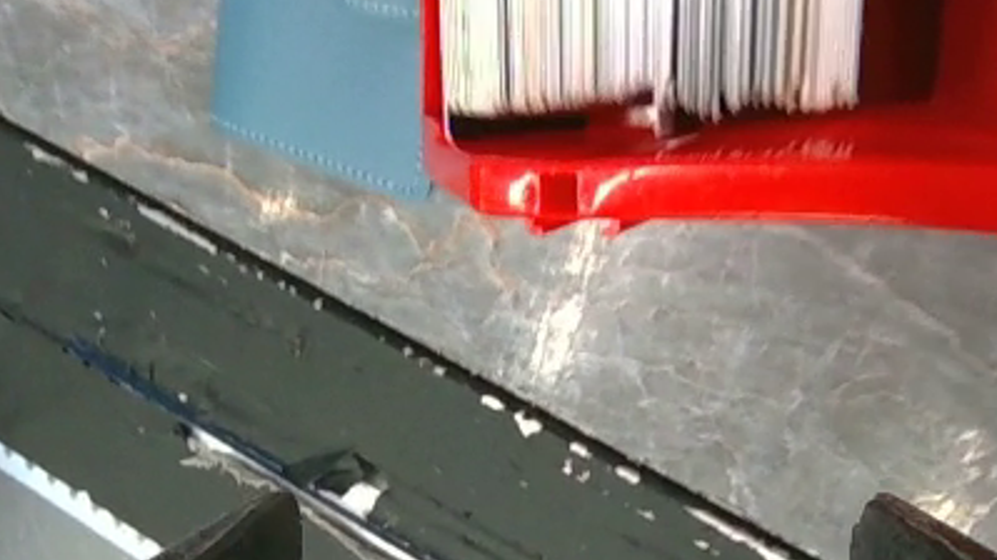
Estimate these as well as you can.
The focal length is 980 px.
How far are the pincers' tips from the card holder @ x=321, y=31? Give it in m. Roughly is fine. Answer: 0.16 m
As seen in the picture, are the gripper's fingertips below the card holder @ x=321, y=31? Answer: yes
